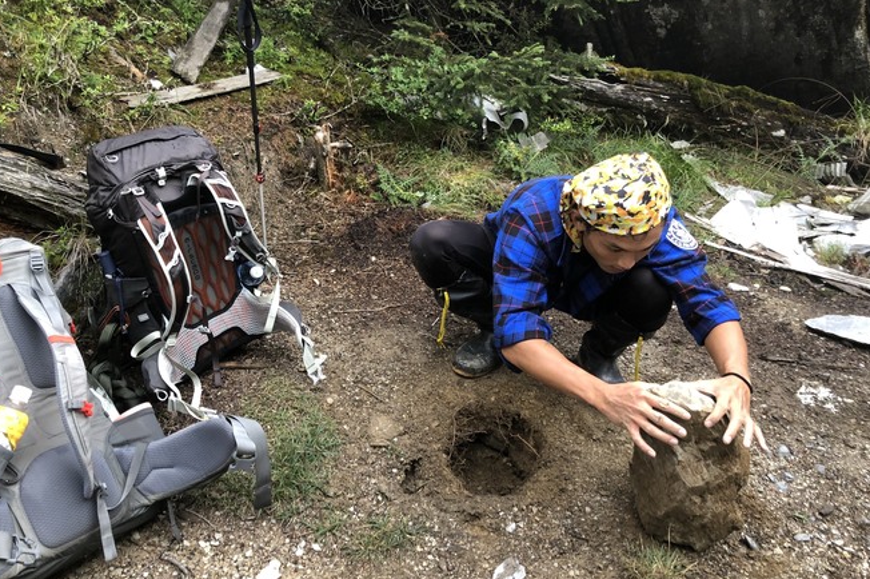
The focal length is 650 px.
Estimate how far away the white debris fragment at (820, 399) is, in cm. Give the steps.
Opposite edges: (798, 388), (851, 403)
True size ~ 27.3 cm
Size in pixels = sqrt((851 - 798)**2 + (403 - 388)**2) = 55 px
Distance from the camera = focal length * true size / size in pixels = 650 * 27.3 / 55 = 322.6 cm
